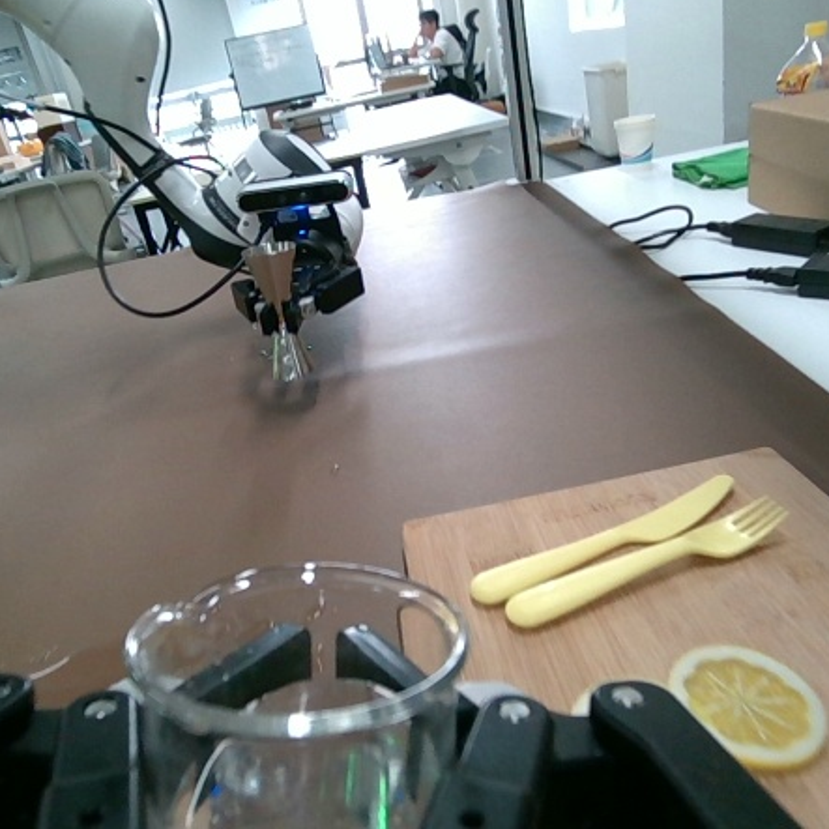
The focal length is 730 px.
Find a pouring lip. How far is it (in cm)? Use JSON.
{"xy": [201, 717], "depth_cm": 11.5}
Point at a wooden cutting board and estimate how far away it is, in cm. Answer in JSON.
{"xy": [820, 599], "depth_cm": 33.9}
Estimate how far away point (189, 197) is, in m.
0.754
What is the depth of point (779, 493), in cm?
41.2
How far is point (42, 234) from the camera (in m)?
2.297
